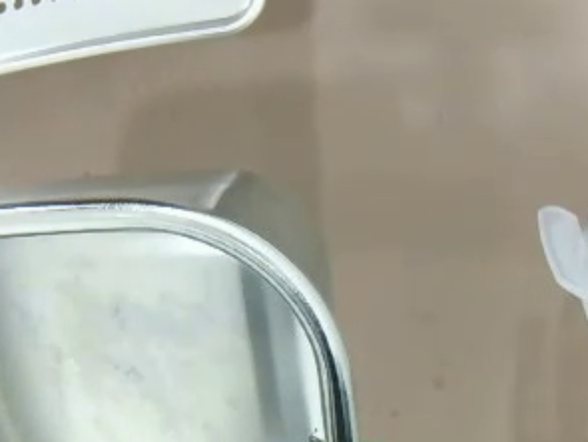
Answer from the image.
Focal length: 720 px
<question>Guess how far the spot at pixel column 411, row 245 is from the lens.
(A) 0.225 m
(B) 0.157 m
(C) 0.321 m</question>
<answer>(C) 0.321 m</answer>
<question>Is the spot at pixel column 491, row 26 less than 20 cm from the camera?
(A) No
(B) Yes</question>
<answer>(A) No</answer>
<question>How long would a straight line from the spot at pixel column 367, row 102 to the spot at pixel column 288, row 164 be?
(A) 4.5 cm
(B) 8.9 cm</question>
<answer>(A) 4.5 cm</answer>
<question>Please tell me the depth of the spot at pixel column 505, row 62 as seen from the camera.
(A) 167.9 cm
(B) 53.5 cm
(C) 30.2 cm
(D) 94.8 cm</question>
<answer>(C) 30.2 cm</answer>
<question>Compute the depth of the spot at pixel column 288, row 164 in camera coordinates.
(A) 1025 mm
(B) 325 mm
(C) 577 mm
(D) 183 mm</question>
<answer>(B) 325 mm</answer>
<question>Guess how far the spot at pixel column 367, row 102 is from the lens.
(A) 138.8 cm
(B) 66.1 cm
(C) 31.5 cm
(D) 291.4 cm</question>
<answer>(C) 31.5 cm</answer>
